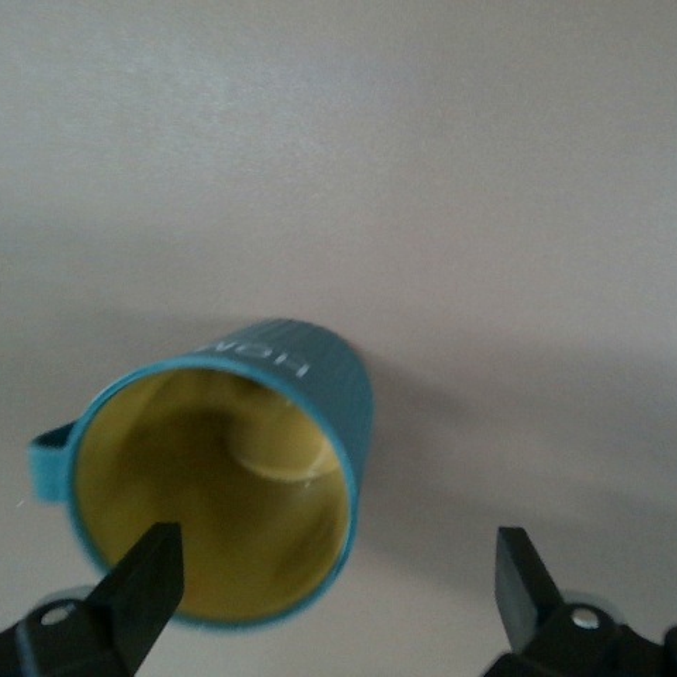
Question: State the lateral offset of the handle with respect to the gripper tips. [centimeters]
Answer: left by 9.7

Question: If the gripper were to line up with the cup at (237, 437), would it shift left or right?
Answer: left

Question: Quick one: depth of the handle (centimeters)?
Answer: 17.6

